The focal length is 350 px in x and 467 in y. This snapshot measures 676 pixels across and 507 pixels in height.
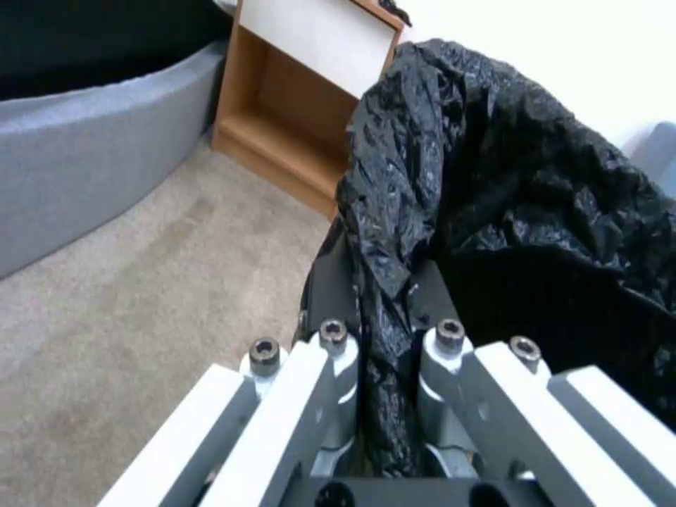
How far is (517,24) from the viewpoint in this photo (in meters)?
1.058

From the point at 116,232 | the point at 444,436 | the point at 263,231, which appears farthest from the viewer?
the point at 263,231

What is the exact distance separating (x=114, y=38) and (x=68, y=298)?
0.330 meters

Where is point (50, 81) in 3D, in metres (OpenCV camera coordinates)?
(-0.415, -0.186, 0.492)

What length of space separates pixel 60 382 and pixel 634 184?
604mm

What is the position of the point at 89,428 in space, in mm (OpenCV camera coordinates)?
(-309, 165, 426)

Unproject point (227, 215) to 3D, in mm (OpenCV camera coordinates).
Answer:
(-264, -67, 824)

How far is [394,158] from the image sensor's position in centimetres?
12.7

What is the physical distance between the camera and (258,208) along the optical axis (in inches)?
35.60

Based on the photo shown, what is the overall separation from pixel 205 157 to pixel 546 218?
92.2cm

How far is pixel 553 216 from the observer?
18.8 centimetres

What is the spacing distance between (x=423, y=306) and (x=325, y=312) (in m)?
0.029

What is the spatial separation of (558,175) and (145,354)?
0.550m

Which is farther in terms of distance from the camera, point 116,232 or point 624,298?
point 116,232

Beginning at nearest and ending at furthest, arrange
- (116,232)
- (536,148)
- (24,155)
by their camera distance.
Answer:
(536,148) < (24,155) < (116,232)

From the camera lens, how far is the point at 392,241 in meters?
0.111

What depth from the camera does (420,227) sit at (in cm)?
11.8

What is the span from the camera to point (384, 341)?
9.5 cm

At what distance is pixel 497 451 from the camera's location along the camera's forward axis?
7.3cm

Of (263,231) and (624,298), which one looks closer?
(624,298)

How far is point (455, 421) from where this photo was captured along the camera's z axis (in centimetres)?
9.0

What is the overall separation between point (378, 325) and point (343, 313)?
0.036 ft

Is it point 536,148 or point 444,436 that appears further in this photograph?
point 536,148
